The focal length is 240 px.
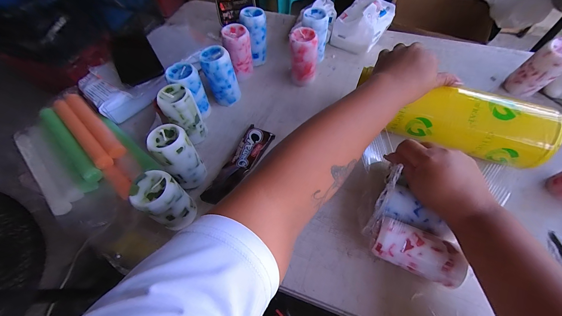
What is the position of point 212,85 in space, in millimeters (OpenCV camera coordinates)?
(-123, -129, 439)

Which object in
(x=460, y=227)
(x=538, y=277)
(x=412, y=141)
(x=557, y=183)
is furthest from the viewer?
(x=557, y=183)

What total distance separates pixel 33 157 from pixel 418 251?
587 mm

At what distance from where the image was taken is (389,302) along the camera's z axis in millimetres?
296

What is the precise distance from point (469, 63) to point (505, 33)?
73.02 inches

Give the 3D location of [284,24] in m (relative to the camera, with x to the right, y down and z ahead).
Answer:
(0.010, -0.336, 0.613)

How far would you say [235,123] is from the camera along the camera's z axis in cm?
45.7

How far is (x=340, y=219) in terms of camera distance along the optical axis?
1.143ft

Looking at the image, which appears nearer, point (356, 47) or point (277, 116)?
point (277, 116)

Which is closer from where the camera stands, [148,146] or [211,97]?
[148,146]

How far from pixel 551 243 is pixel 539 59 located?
29.6 cm

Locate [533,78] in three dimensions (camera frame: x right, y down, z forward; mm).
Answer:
(434, -136, 420)

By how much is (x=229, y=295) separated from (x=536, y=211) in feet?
1.445

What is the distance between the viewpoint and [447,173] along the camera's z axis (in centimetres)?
26.8

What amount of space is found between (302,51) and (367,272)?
0.358m

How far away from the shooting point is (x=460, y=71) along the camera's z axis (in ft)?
1.623

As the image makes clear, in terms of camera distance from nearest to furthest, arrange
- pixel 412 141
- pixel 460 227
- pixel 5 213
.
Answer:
pixel 460 227 < pixel 412 141 < pixel 5 213

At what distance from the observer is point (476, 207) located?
0.251m

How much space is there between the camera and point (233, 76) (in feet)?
1.437

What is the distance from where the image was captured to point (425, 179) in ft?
0.927

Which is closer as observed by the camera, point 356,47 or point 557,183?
point 557,183

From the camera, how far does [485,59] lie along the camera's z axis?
51.3 cm

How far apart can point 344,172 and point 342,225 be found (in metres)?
0.118
